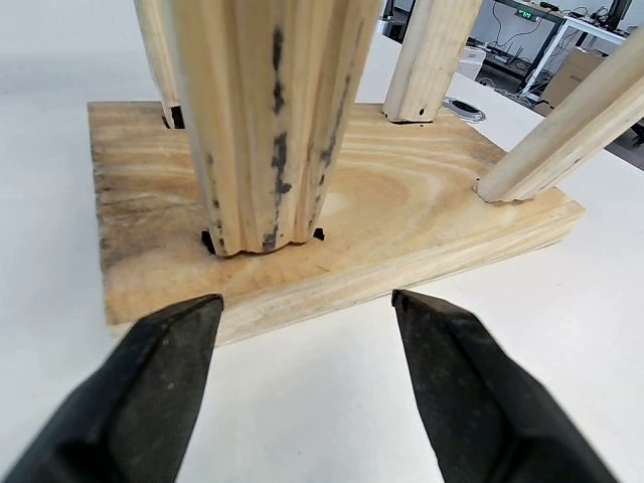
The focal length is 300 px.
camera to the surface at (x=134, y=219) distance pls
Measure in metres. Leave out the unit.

0.127

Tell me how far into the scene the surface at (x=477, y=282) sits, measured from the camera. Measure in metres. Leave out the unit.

0.185

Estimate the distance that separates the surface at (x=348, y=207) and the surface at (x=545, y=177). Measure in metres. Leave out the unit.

0.124

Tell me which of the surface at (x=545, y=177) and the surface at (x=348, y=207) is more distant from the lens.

surface at (x=545, y=177)

